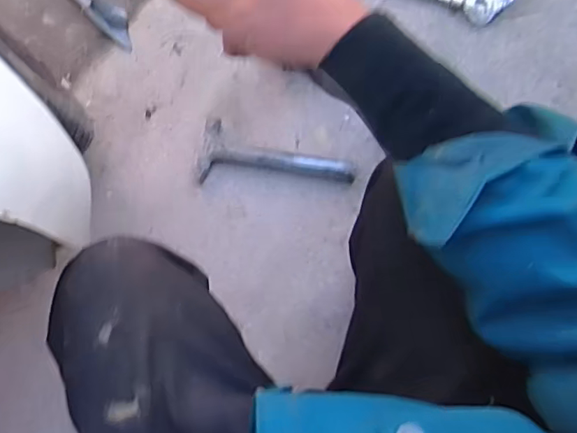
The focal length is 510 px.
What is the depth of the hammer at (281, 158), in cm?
91.9
